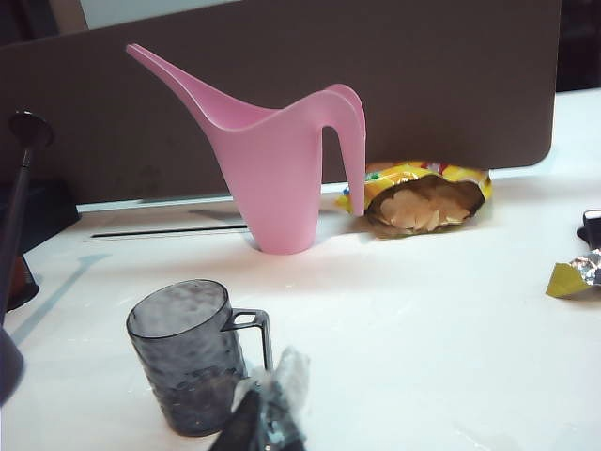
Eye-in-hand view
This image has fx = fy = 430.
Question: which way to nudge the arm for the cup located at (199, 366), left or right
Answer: Left

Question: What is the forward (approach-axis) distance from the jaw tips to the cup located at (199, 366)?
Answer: 0.15 meters

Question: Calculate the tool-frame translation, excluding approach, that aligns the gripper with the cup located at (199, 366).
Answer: 0.07 meters left; 0.17 meters down

